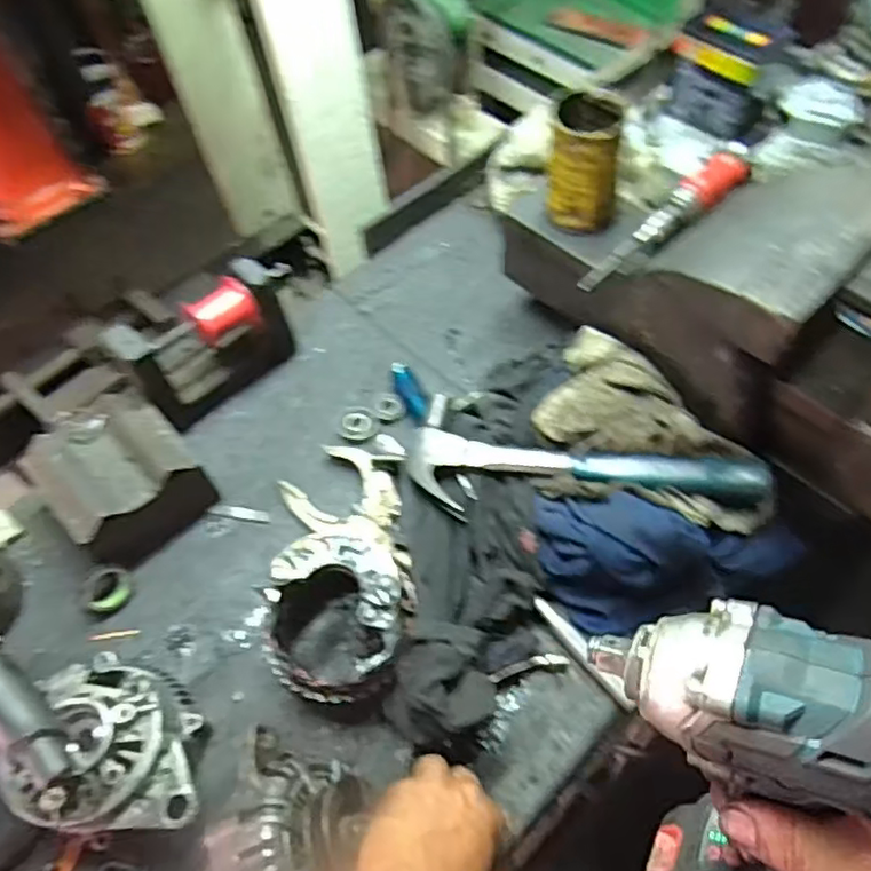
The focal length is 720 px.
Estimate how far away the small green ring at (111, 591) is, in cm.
66.0
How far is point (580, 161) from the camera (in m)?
0.656
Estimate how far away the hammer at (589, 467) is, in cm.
67.1
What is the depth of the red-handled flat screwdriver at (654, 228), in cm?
64.3
